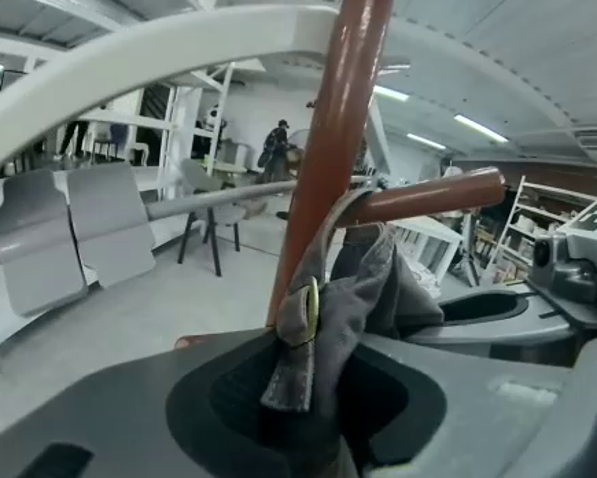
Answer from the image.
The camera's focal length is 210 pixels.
The camera sees the short brown peg @ column 432, row 198 at a depth of 9 centimeters.
The distance from the camera to the point at column 253, row 143 is 491 centimeters.
In the comparison between the point at column 255, row 92 and the point at column 365, row 48, the closer to the camera is the point at column 365, row 48.
Measured point to point, the short brown peg @ column 432, row 198 and the point at column 302, row 216 are 7 centimeters apart.
From the viewpoint of this photo, the point at column 223, row 150 is 494 centimeters away.
In camera coordinates, the point at column 243, row 128 has a depth of 476 centimeters.
The point at column 223, row 150 and the point at column 365, row 48 sit about 569 centimeters from each other.
The distance between the camera and the point at column 214, row 298 comes out to 128 centimeters.
